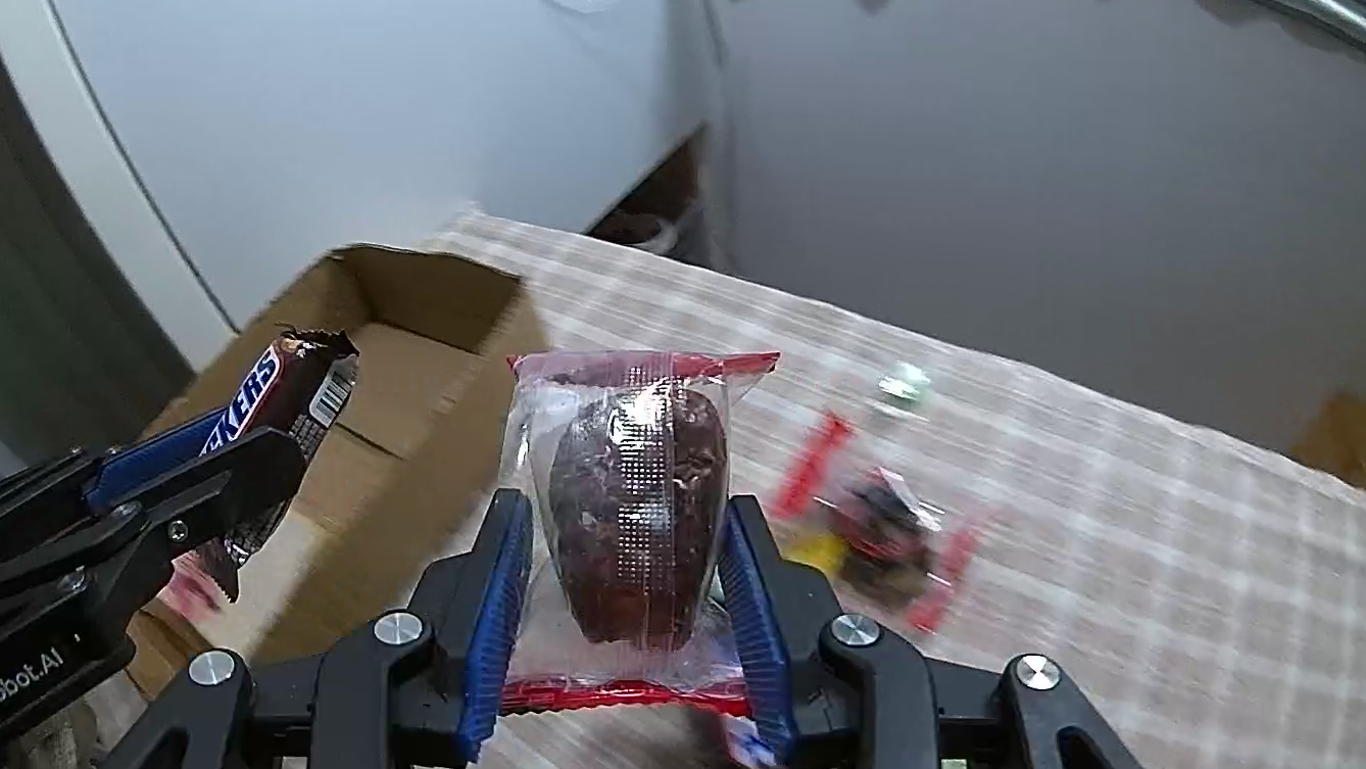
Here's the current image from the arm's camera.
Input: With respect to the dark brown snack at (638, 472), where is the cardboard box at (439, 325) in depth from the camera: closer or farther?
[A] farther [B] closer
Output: [A]
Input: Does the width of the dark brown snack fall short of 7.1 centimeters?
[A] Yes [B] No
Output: [A]
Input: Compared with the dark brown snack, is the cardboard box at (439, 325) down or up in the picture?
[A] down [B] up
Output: [B]
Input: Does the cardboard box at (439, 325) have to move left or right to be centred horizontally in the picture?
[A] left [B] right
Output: [B]
